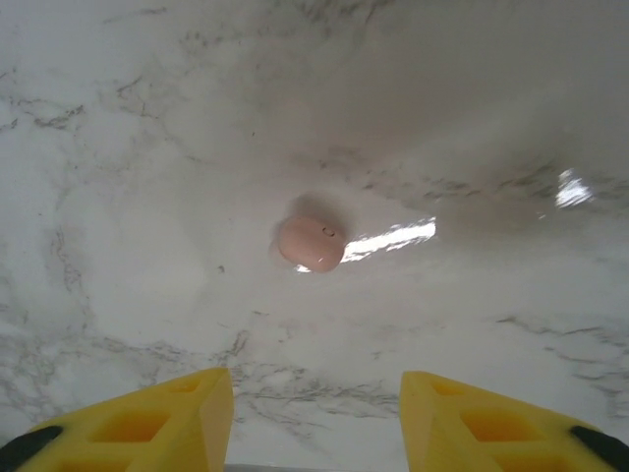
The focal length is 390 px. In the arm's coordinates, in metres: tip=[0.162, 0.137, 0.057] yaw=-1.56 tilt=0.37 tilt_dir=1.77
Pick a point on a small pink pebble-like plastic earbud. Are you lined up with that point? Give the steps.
Small pink pebble-like plastic earbud: at (313, 245)
Going straight down, the gripper lands at: (368, 275)
Error right in the picture ≈ -0.018 m
Error up in the picture ≈ 0.011 m
Picture right, in the arm's axes = (cos(yaw), sin(yaw)) = (cos(-1.56), sin(-1.56)) = (0.011, -1.000)
Picture up, in the arm's axes = (-sin(yaw), cos(yaw)) = (1.000, 0.011)
Move = error right × picture right + error up × picture up = -0.018 × (0.011, -1.000) + 0.011 × (1.000, 0.011) = (0.011, 0.018) m
Goal = tip + move = (0.162, 0.137) + (0.011, 0.018) = (0.173, 0.155) m
Length of the move = √(0.011² + 0.018²) = 0.021 m
Lined up (within 0.02 m)? 0.021 ≥ 0.02, so no
